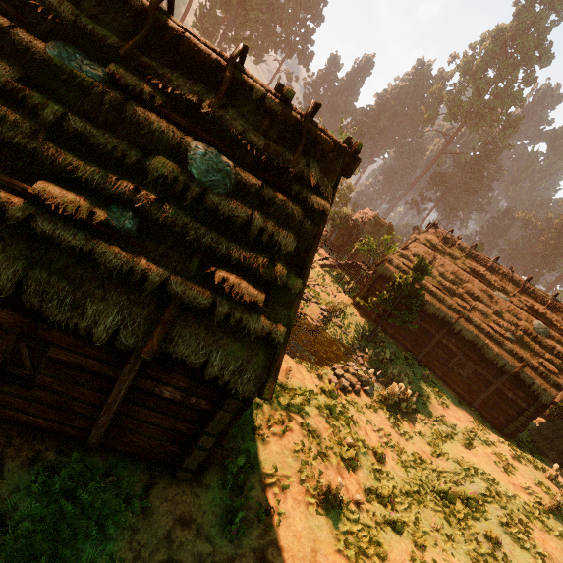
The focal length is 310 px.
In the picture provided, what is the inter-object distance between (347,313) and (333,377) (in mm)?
8385

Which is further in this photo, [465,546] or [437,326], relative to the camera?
[437,326]

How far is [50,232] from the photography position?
4.77m

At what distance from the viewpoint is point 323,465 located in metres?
8.84

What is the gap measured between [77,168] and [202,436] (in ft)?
17.4

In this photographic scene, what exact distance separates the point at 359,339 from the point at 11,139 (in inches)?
721

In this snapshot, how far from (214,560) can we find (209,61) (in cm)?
1001

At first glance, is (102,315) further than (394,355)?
No

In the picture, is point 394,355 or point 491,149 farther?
point 491,149

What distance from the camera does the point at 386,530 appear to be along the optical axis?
7.88 meters

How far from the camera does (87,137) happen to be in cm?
547

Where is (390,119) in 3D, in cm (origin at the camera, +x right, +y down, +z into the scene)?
(2570, -3783, 7461)

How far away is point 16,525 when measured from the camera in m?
4.87

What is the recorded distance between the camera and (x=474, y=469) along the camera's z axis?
39.4ft

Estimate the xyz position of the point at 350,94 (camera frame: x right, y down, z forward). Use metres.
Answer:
(16.71, -44.76, 77.15)

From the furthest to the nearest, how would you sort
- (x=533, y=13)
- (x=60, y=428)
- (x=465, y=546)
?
(x=533, y=13) > (x=465, y=546) > (x=60, y=428)

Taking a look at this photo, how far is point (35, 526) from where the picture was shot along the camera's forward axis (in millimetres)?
4968

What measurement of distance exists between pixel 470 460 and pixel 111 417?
13781 millimetres

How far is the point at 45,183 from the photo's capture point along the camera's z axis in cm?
492

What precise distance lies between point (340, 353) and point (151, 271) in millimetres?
14741

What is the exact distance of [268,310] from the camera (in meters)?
6.04

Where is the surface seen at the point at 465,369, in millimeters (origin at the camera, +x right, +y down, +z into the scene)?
(11321, 5464, 18807)

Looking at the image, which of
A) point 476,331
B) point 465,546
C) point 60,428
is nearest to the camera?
point 60,428
